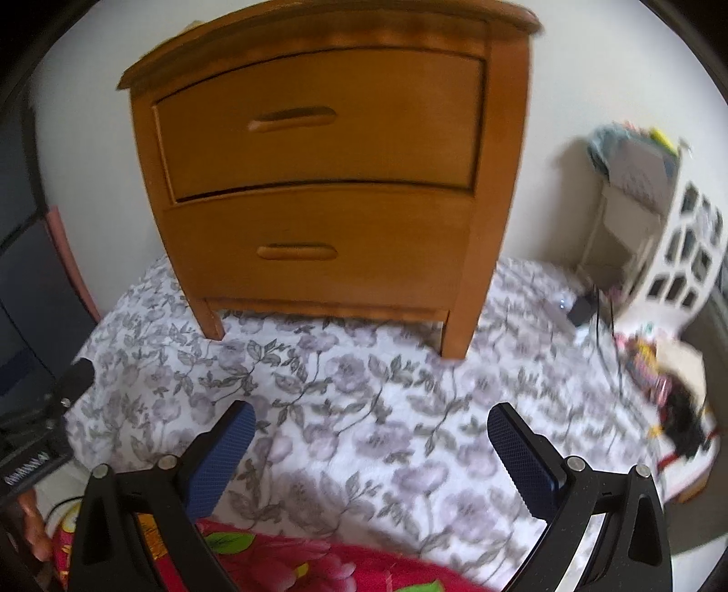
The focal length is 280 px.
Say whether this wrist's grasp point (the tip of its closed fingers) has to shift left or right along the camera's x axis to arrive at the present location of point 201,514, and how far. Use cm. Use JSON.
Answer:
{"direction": "left", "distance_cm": 5.4}

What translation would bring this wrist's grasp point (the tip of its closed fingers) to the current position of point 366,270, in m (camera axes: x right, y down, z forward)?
(-0.004, -0.095, 0.194)

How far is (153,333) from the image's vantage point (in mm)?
475

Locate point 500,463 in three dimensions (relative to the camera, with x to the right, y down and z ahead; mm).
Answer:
(175, 189, 306)

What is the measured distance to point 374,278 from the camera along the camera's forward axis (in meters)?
0.330

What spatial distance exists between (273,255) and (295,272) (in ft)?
0.113

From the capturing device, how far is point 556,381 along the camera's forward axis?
39.1 centimetres

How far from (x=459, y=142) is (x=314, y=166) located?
153mm

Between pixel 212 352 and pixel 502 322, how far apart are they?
1.776ft

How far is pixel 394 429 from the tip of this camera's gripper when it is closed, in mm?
250

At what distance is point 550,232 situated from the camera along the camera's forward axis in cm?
62.3

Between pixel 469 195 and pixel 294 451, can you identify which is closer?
pixel 469 195

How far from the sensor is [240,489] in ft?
0.926

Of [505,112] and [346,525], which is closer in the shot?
[505,112]

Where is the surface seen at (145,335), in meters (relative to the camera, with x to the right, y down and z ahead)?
(-0.494, 0.032, 0.472)

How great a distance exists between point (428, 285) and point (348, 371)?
183 millimetres

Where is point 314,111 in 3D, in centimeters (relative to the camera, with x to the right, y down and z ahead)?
(-5.4, -21.0, 21.9)

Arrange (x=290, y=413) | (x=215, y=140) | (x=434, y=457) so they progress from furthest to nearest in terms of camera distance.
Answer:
(x=290, y=413), (x=434, y=457), (x=215, y=140)

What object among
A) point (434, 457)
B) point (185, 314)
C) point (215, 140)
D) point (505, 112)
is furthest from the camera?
point (185, 314)

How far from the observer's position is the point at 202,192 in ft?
0.928

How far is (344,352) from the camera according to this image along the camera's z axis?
1.473 feet

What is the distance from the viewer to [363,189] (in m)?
0.257

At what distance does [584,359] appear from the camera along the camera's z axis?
420mm

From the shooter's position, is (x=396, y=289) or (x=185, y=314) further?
(x=185, y=314)

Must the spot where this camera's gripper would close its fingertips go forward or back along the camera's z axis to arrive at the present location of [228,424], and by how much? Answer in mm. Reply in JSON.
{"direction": "back", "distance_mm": 39}

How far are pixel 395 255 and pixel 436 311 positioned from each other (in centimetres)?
11.2

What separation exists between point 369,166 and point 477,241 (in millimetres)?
146
